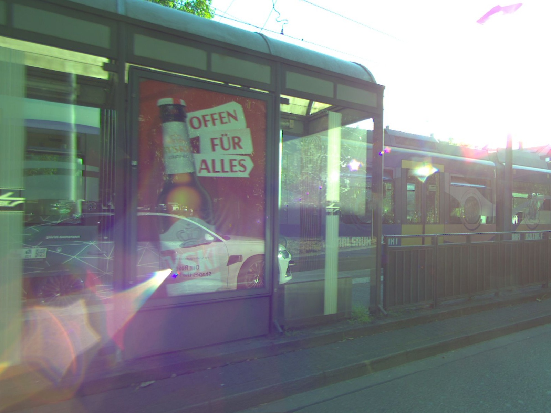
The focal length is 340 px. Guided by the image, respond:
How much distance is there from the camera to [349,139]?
7.17 m

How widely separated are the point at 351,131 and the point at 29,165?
617 cm

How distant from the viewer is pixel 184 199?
2.88 m

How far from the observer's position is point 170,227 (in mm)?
2825

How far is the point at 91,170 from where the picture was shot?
4.91m

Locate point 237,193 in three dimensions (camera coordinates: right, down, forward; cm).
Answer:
(-35, -11, 313)

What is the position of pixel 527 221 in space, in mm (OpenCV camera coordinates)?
(7857, 446, 10550)

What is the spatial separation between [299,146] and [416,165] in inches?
130

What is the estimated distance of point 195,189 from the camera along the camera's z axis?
2916 millimetres

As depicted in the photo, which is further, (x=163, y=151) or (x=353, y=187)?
(x=353, y=187)

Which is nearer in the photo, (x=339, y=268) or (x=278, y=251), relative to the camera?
(x=278, y=251)

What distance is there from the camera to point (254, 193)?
10.5ft

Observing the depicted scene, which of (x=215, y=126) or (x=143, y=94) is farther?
(x=215, y=126)

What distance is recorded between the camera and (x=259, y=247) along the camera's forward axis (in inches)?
127

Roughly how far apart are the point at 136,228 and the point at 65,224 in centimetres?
273

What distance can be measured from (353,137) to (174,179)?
5375 millimetres

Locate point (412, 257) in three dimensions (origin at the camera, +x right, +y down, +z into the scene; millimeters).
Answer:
(1741, 623, 4308)

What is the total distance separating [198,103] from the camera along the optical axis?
2.92 meters

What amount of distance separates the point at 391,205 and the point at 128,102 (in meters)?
6.34

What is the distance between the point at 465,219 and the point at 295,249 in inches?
210

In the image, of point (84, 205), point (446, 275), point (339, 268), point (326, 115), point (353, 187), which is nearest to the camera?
point (326, 115)

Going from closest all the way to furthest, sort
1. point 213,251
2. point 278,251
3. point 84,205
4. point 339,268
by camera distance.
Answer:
1. point 213,251
2. point 278,251
3. point 84,205
4. point 339,268

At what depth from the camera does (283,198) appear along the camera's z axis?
21.2 ft
